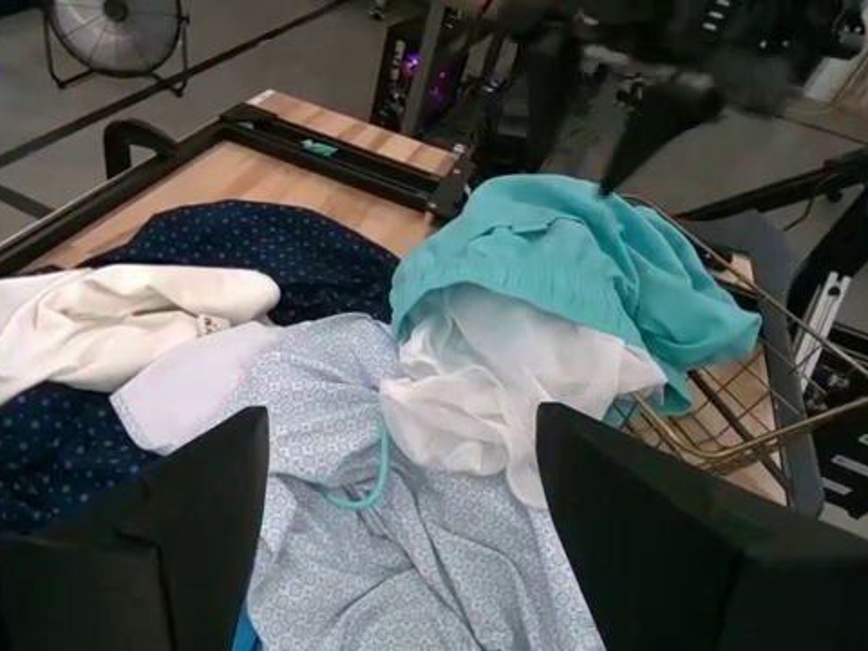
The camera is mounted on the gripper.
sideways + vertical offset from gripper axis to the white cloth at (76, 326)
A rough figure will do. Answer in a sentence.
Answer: The gripper should go 9 inches left and 4 inches down.
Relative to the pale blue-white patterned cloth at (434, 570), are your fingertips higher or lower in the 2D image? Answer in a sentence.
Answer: The fingertips are higher in the 2D image.
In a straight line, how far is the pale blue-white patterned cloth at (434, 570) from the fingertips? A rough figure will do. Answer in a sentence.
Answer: The gap is 12 inches.
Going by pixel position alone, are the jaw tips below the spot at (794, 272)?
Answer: Yes.
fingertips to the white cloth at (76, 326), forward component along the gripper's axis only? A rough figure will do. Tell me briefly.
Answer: Roughly 12 inches ahead of the tips.
